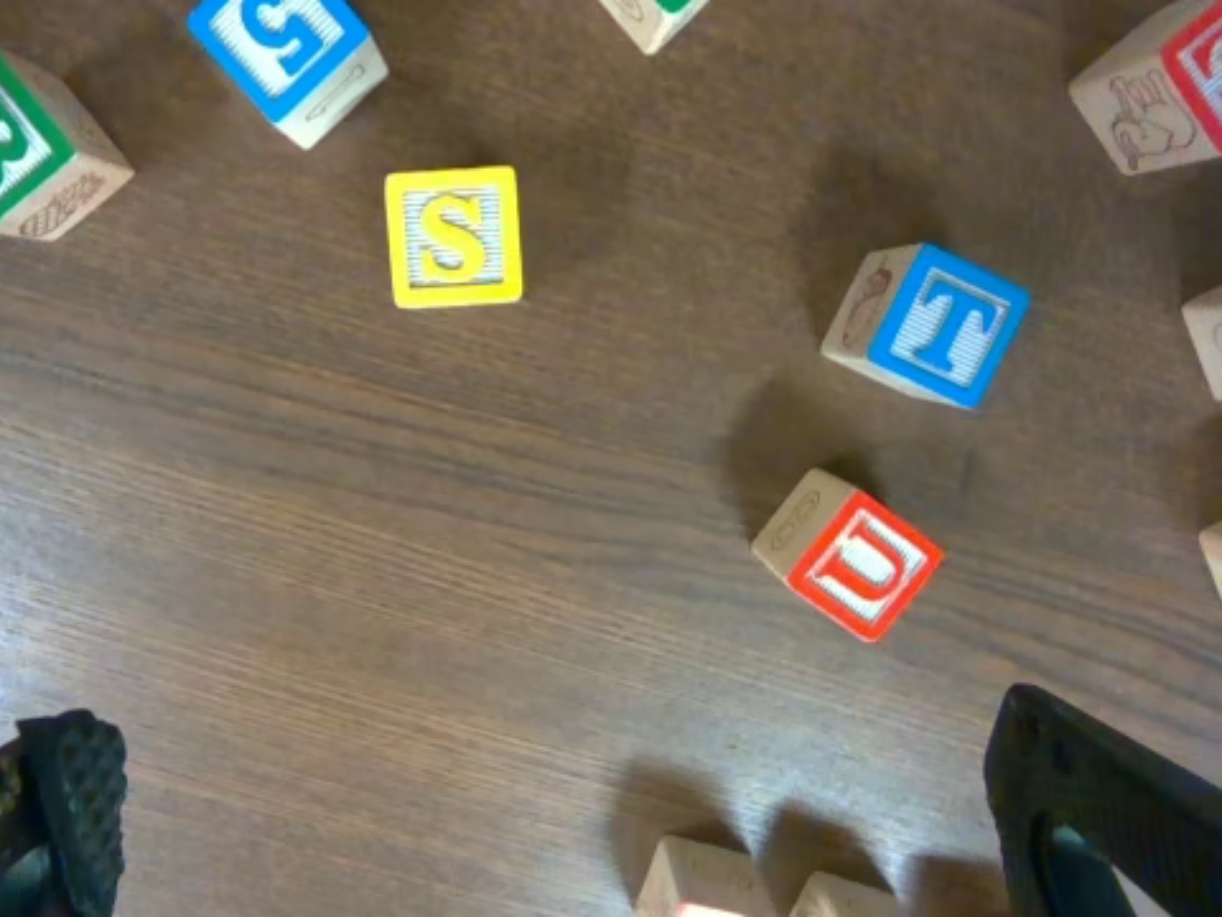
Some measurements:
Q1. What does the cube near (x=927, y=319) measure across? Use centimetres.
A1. About 4.0 centimetres across.

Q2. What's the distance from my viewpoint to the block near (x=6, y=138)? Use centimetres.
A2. It's about 18.5 centimetres away.

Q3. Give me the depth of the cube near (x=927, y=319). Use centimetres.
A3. Somewhere near 19.5 centimetres.

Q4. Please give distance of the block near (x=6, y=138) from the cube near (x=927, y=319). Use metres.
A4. Somewhere around 0.217 metres.

